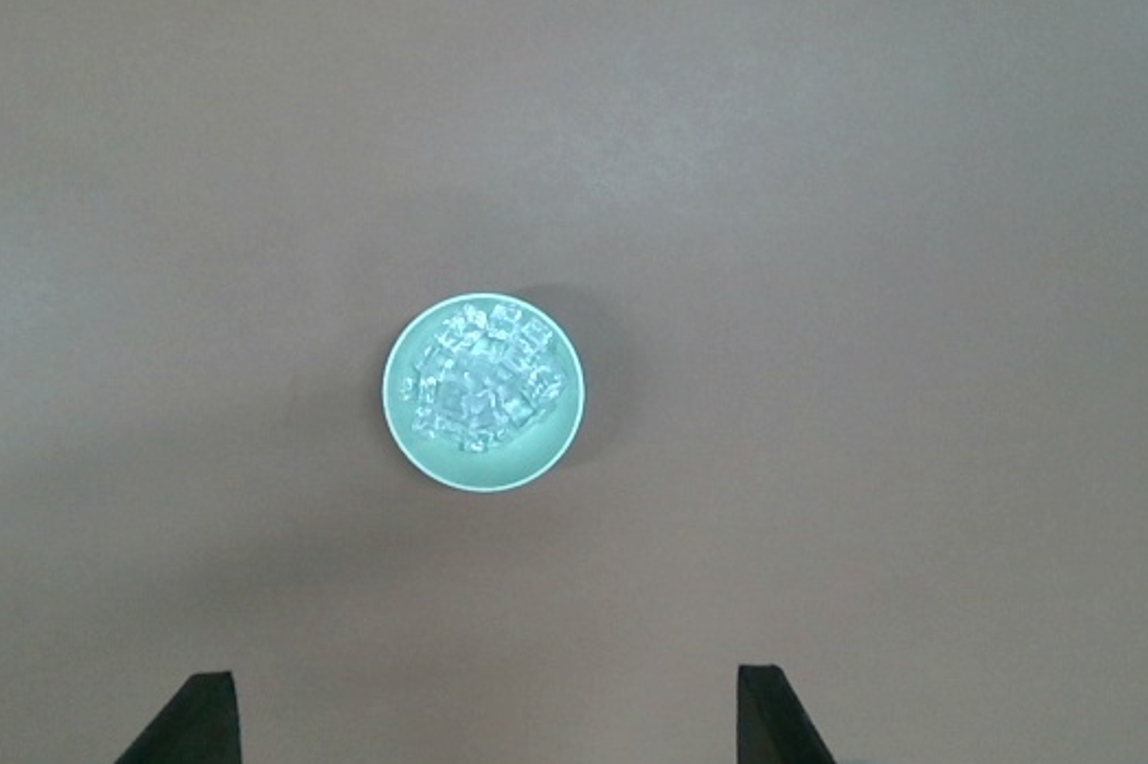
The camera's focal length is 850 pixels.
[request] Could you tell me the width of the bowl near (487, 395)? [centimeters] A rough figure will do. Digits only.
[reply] 14
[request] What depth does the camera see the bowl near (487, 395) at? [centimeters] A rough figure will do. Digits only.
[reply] 60
